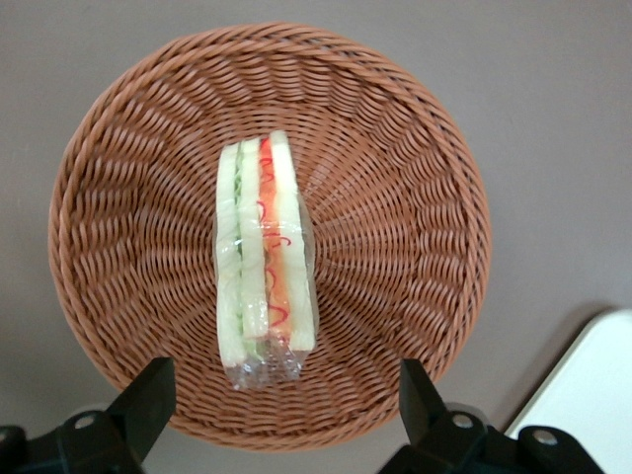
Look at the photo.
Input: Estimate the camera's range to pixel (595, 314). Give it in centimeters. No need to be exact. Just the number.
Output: 33
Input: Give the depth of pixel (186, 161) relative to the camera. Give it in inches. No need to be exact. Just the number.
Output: 11
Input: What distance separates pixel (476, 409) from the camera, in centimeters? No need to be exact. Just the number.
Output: 34
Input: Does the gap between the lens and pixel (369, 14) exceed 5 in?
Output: Yes
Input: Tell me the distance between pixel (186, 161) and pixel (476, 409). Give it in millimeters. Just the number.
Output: 326
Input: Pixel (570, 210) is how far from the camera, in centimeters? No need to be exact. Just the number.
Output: 31
